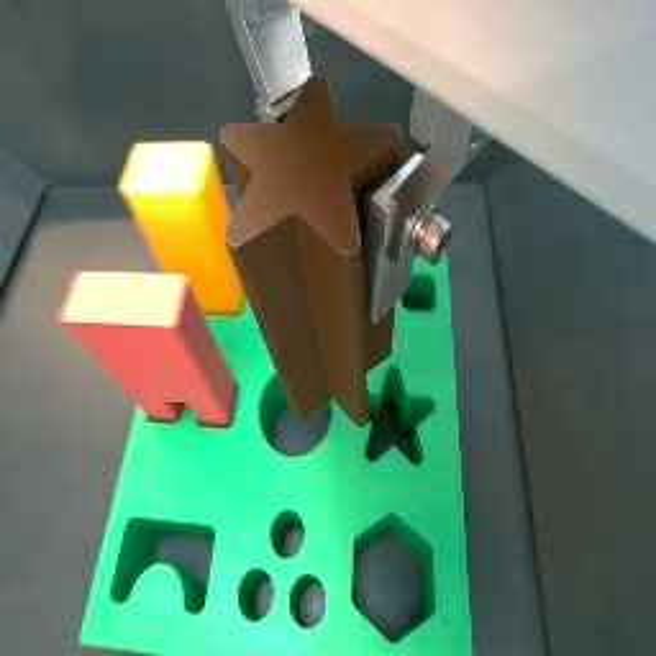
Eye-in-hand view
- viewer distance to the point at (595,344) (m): 0.278
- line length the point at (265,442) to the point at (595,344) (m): 0.236
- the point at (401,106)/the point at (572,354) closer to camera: point at (572,354)
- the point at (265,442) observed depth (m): 0.274
